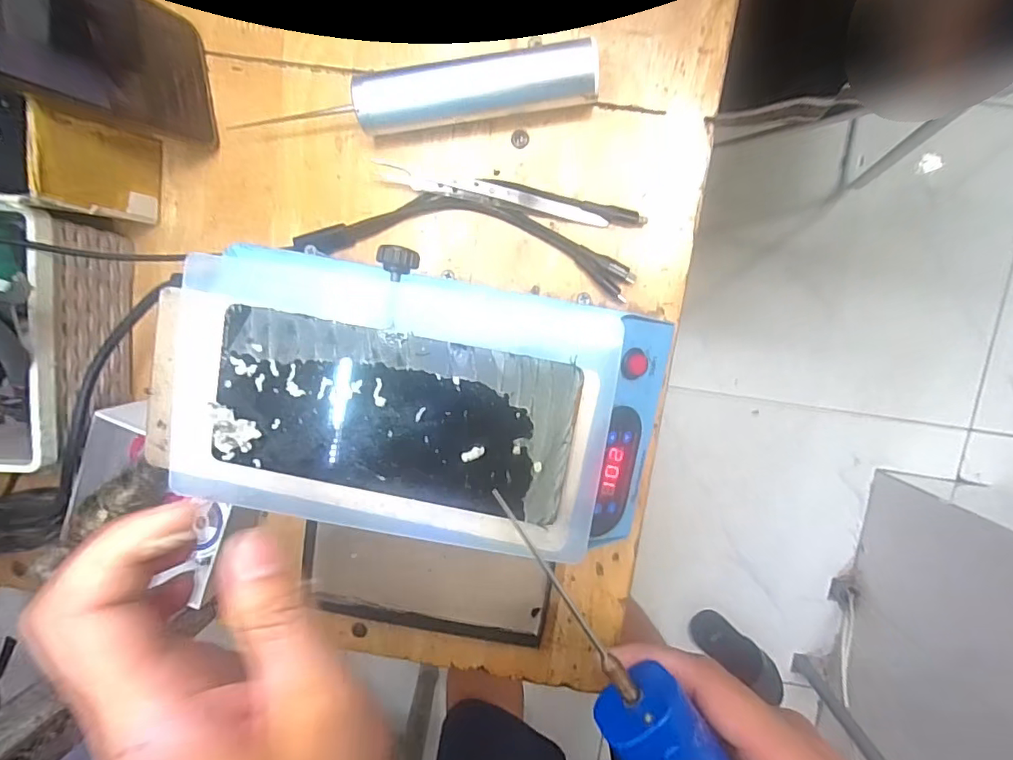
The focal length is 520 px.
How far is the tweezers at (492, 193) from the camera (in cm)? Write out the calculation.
Opposite edges: (377, 172), (606, 220)
Actual size parallel to the image plane ≈ 14.8 cm
Size in the image = √((606 - 377)² + (220 - 172)²) = 234 px
Depth = focal length × actual size / size in the image = 520 × 14.8 / 234 = 32.9 cm
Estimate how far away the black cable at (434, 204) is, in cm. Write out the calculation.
Opposite edges: (311, 231), (632, 283)
Actual size parallel to the image plane ≈ 20.7 cm
Size in the image = √((632 - 311)² + (283 - 231)²) = 325 px
Depth = focal length × actual size / size in the image = 520 × 20.7 / 325 = 33.1 cm
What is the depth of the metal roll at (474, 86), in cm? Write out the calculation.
Opposite edges: (351, 107), (599, 66)
Actual size parallel to the image plane ≈ 15.0 cm
Size in the image = √((599 - 351)² + (107 - 66)²) = 251 px
Depth = focal length × actual size / size in the image = 520 × 15.0 / 251 = 31.1 cm
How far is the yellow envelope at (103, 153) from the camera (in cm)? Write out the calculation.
Opposite edges: (26, 161), (162, 161)
Actual size parallel to the image plane ≈ 7.8 cm
Size in the image = 162 - 26 = 136 px
Depth = focal length × actual size / size in the image = 520 × 7.8 / 136 = 29.8 cm
